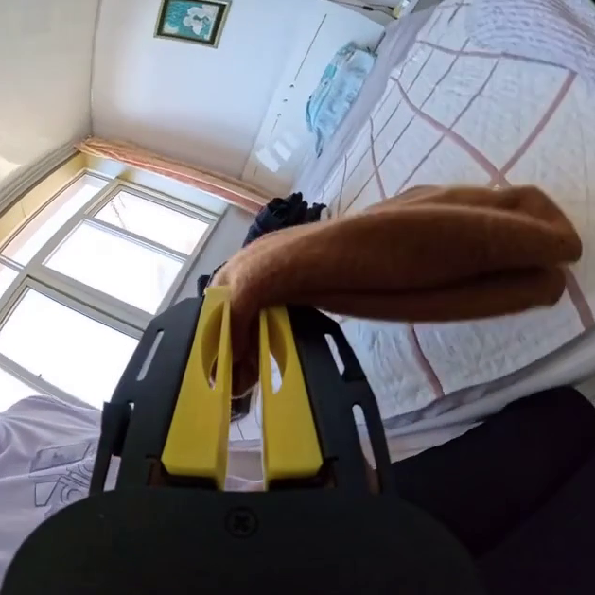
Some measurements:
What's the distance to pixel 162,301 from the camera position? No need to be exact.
~1.7 metres

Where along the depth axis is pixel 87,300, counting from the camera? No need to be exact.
~1.4 metres

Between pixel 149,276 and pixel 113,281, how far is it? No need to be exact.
~0.3 metres

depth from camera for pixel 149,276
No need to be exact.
~1.8 metres

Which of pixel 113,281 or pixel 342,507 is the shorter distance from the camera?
pixel 342,507

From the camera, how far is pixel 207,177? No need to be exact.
~2.0 metres

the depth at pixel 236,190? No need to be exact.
~2.1 metres

